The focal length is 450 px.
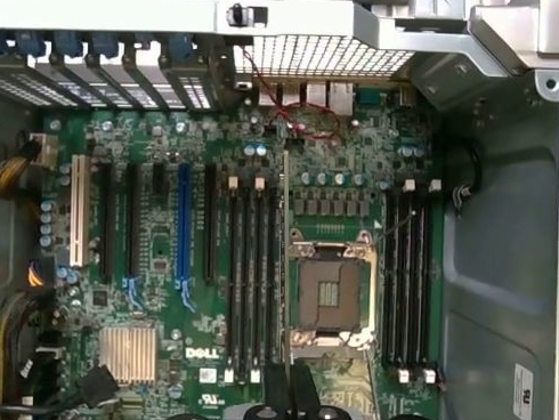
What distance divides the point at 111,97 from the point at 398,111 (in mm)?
223

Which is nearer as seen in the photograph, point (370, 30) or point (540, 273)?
point (370, 30)

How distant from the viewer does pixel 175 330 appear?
35.4cm

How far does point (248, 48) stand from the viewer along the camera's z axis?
272 millimetres

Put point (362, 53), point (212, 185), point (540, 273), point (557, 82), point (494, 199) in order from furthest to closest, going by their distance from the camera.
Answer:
point (212, 185) > point (494, 199) > point (362, 53) > point (540, 273) > point (557, 82)

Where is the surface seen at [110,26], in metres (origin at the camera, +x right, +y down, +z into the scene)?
(-0.079, -0.085, 0.203)

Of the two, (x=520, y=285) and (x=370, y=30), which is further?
(x=520, y=285)

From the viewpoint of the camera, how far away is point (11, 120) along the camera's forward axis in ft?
1.03

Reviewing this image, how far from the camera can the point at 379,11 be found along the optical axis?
1.266 ft

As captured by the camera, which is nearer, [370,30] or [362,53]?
[370,30]

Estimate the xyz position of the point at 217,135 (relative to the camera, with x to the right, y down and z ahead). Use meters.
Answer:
(-0.050, -0.060, 0.358)

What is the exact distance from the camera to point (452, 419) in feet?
1.14

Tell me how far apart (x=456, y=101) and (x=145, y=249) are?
0.815 feet

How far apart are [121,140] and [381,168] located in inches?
8.24

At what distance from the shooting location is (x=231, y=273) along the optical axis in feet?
1.17

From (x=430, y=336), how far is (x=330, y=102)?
20.2 cm

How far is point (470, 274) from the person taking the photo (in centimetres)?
33.1

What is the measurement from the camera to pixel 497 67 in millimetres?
231

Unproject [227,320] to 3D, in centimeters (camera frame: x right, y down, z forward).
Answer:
(-4.2, 8.8, 35.5)

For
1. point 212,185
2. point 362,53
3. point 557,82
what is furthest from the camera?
point 212,185

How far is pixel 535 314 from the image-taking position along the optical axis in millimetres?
251

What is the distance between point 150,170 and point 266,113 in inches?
4.07

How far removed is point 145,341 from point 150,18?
243mm
